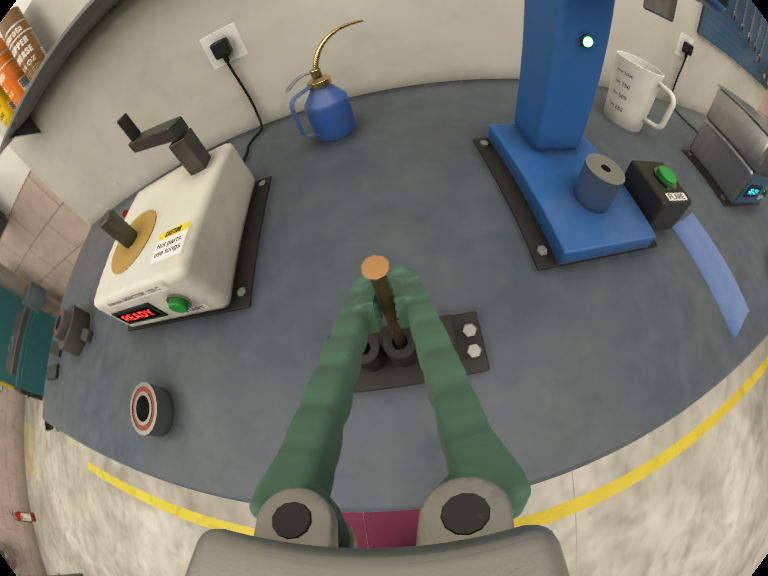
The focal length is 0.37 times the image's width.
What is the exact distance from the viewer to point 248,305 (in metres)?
0.31

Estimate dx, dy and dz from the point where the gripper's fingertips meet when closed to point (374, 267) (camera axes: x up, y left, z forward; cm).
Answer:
(0.9, 0.6, -5.7)

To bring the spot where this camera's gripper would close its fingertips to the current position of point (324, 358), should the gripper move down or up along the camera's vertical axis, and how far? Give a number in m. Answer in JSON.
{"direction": "down", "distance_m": 0.027}

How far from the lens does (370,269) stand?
11.7 centimetres

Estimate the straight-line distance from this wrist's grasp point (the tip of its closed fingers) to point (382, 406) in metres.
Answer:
0.13

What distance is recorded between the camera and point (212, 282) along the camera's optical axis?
279 millimetres

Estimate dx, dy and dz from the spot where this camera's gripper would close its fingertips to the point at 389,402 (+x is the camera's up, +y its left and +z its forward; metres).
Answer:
(-0.105, -0.003, 0.069)

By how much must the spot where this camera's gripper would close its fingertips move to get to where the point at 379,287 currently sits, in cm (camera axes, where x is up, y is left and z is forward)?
(0.0, 0.4, -4.8)

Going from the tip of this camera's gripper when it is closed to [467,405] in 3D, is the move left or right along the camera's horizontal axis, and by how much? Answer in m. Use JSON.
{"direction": "right", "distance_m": 0.020}

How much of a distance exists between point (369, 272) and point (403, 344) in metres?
0.11

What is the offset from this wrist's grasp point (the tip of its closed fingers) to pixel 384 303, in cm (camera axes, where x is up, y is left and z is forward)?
(-0.8, 0.2, -3.2)

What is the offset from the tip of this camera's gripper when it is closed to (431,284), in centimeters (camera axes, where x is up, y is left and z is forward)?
(0.4, -4.7, 11.5)

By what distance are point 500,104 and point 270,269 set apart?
0.50 metres

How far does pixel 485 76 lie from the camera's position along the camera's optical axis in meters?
0.48

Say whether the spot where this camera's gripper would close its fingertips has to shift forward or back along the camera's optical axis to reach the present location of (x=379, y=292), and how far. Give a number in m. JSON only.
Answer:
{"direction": "back", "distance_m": 0.043}

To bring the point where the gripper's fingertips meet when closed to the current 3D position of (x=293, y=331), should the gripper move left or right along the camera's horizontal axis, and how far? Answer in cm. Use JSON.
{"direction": "left", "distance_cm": 10.0}

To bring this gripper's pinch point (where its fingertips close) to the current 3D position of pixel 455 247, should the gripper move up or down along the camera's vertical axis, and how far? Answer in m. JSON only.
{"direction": "up", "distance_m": 0.045}

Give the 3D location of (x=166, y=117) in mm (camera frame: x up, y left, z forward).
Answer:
(401, 511, 434)

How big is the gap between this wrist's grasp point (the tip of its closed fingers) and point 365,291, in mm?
24
